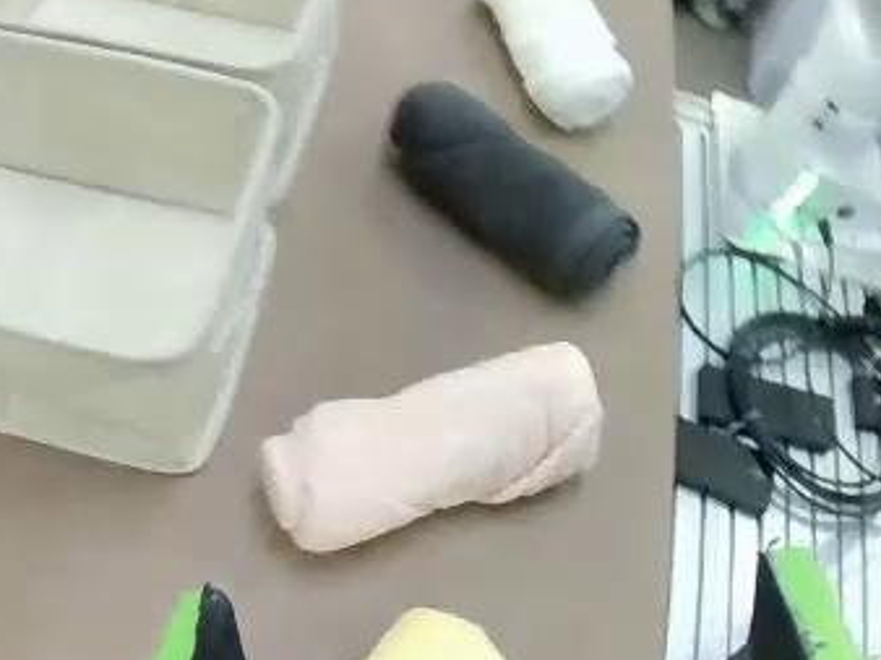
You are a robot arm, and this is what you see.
**I'd like to know the width of the pale pink towel. Round it.**
8 centimeters

**How much length does the pale pink towel have? Round it.**
21 centimeters

**Distance of the pale pink towel from the lens? Round it.**
57 centimeters

